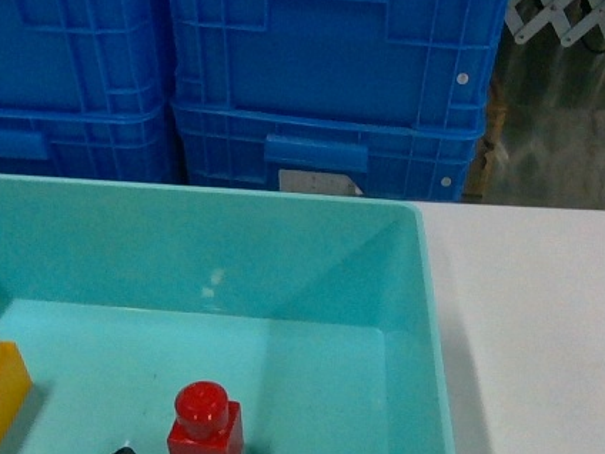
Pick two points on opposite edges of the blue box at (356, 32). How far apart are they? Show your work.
Physical size ~ 29.2 cm
Edge pixels: (176, 32), (500, 32)
Size in pixels = 500 - 176 = 324 px
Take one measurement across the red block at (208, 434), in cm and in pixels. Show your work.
Physical size ~ 3.9 cm
Edge pixels: (172, 427), (242, 441)
Size in pixels = sqrt((242 - 172)**2 + (441 - 427)**2) = 71 px
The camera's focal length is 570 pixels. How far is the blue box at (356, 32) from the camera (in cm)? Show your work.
Distance from the camera = focal length * physical size / size in pixels = 570 * 29.2 / 324 = 51.4 cm
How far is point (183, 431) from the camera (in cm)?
28.9
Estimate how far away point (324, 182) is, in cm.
59.6
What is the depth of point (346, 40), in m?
0.510
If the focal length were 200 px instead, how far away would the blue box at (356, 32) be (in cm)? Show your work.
Distance from the camera = focal length * physical size / size in pixels = 200 * 29.2 / 324 = 18.0 cm
